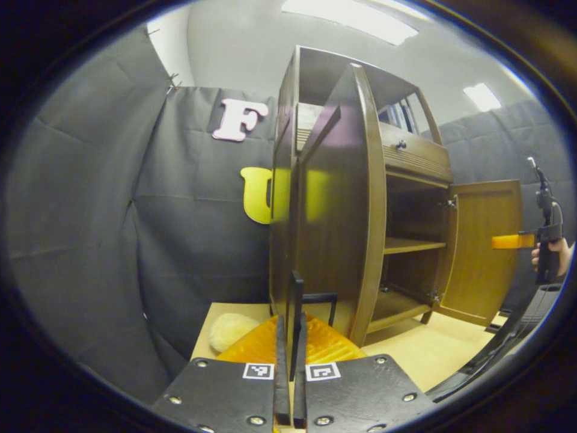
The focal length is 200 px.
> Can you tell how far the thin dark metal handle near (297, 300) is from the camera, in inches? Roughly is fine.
4
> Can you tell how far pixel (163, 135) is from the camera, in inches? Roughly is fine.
30
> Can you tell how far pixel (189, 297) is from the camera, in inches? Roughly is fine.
29
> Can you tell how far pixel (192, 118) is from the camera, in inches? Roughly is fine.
33
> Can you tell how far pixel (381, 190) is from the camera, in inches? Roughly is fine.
5
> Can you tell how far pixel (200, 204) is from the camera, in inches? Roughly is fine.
33
